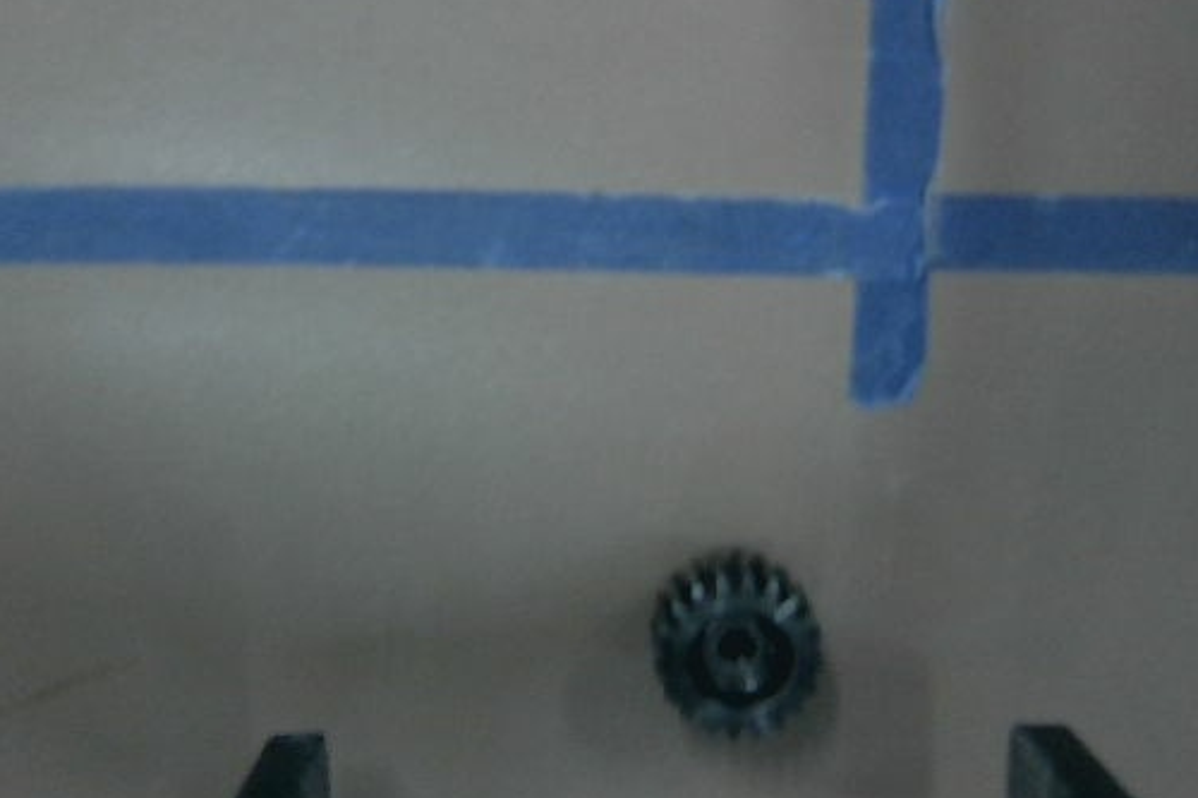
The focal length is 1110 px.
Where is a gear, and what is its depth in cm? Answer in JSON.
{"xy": [736, 631], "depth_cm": 14.7}
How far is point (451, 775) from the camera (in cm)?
15.6
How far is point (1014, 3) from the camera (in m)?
0.142
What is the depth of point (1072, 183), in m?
0.145
